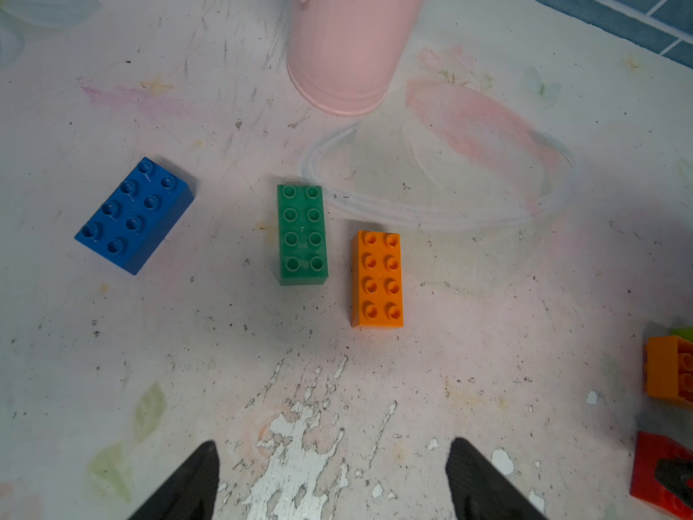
Am I right that the spot at (x=41, y=310) is closer to the camera than the spot at (x=631, y=176), or not? Return JSON. -> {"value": true}
what is distance of the spot at (x=305, y=374) to the camera
In cm, please. Return JSON. -> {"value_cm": 19.4}
Depth of the spot at (x=102, y=190) from the viewer in cm? Return JSON. -> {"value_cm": 19.7}
Estimate depth: the spot at (x=537, y=260). In cm, please. Return JSON. -> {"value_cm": 26.6}
